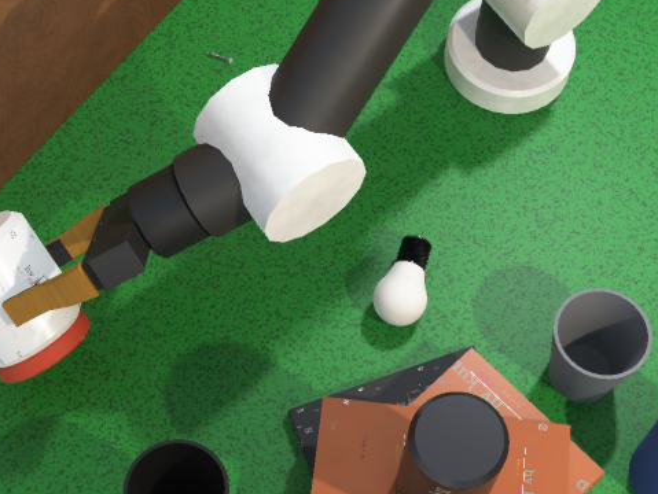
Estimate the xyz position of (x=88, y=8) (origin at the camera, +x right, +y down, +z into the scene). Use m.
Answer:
(-0.229, -0.227, 1.251)

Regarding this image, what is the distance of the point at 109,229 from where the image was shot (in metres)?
0.957

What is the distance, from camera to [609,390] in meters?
1.018

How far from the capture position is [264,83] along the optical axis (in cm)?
93.0

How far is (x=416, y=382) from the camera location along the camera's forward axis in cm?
103.9

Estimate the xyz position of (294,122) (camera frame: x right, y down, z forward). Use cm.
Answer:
(-2.4, -8.7, 91.3)

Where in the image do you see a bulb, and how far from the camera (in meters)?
(404, 284), 1.042 meters

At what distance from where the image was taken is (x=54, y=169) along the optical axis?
1131 mm

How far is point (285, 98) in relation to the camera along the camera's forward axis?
0.914 metres

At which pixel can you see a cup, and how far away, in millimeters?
(596, 343), 1059 millimeters

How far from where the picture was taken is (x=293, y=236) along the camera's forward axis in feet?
3.158

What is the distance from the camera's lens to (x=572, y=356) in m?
1.062
